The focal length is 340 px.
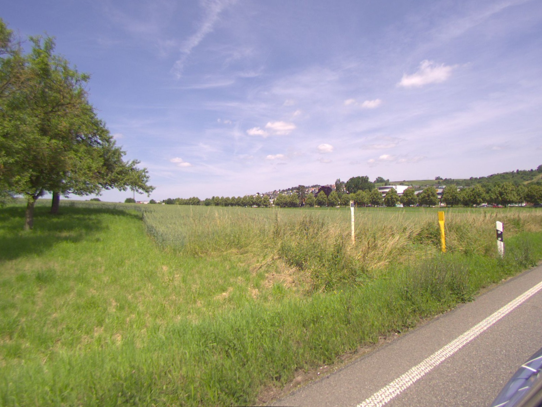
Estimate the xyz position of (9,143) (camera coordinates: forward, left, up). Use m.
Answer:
(7.82, 6.22, 1.38)

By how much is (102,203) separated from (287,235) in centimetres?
2245

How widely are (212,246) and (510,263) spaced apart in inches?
282

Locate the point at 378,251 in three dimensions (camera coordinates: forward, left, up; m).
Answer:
(7.63, -2.40, -1.04)

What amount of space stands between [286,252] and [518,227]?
1098 cm

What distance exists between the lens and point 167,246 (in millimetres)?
10020

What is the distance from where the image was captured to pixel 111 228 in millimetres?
14899

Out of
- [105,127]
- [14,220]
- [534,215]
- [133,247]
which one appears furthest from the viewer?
[105,127]

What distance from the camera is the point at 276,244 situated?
8.62m

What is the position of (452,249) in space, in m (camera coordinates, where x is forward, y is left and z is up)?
(8.90, -4.72, -1.16)

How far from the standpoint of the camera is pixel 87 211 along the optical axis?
23.1 meters

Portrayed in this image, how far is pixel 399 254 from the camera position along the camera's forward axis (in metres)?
7.42

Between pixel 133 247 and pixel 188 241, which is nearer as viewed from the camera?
pixel 188 241

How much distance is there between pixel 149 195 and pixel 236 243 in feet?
48.4

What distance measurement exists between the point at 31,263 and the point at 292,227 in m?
6.77

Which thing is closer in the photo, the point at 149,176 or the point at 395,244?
the point at 395,244

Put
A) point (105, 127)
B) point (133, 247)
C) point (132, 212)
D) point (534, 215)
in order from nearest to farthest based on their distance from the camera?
point (133, 247) → point (534, 215) → point (105, 127) → point (132, 212)

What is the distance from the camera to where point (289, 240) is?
817 cm

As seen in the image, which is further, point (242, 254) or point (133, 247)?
point (133, 247)

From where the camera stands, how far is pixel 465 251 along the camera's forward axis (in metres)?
8.76

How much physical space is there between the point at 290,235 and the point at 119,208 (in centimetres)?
2216

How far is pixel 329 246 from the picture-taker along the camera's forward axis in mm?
8163

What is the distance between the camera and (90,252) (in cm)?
938
